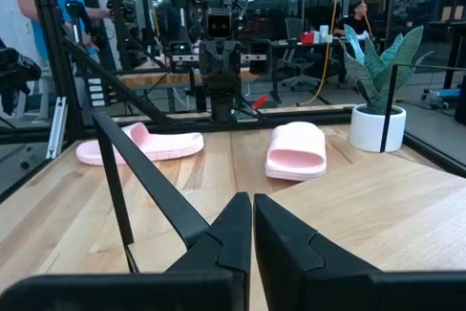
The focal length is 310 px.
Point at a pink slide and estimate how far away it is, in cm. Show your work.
Position in the image: (297, 148)
Opposite edges: (268, 151), (325, 151)
Apparent size = 325 − 268 = 57 px
Actual size ≈ 9.3 cm
Depth = focal length × actual size / apparent size = 310 × 9.3 / 57 = 50.6 cm
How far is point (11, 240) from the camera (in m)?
0.40
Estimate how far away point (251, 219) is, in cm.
8.6
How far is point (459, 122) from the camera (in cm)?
327.1
